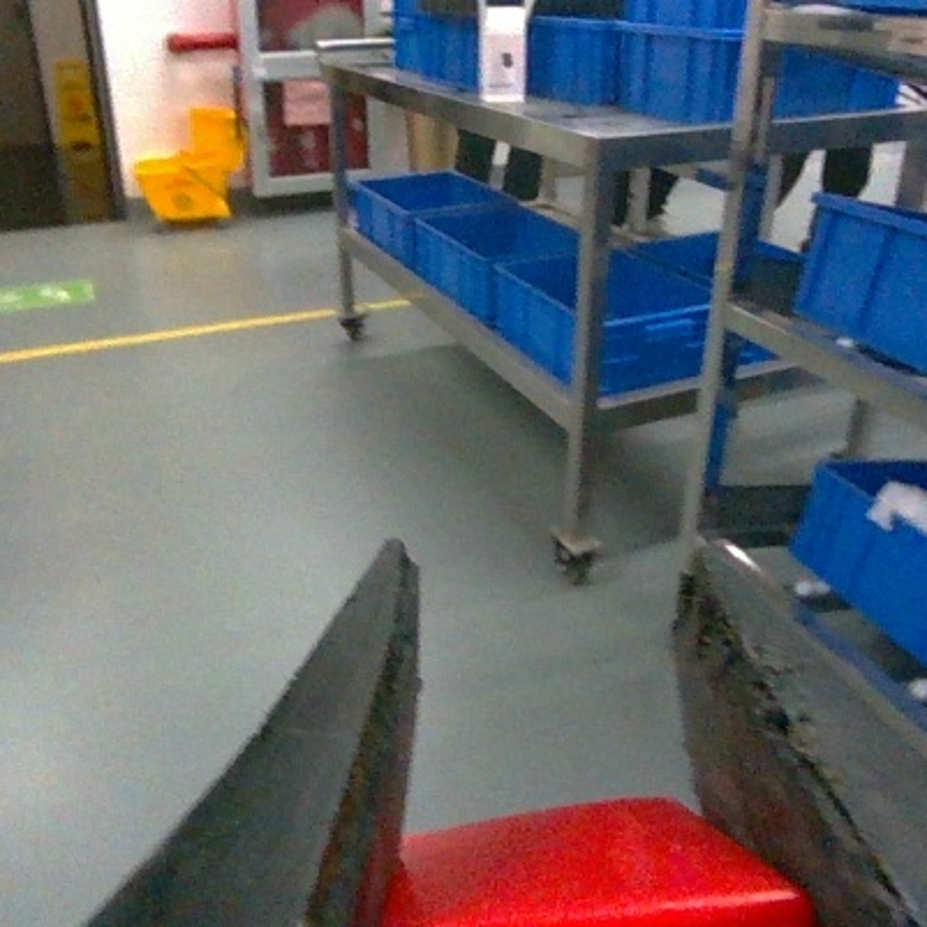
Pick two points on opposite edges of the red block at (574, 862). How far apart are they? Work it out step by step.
Actual size ≈ 2.9 cm
Opposite edges: (401, 862), (764, 862)
Size in the image = 764 - 401 = 363 px
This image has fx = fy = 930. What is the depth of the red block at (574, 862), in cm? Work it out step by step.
Depth = focal length · actual size / size in the image = 930 · 2.9 / 363 = 7.4 cm
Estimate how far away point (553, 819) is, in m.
0.081
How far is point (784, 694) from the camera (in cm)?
7.1
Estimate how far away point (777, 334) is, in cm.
129.9
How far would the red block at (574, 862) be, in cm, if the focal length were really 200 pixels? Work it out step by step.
Depth = focal length · actual size / size in the image = 200 · 2.9 / 363 = 1.6 cm
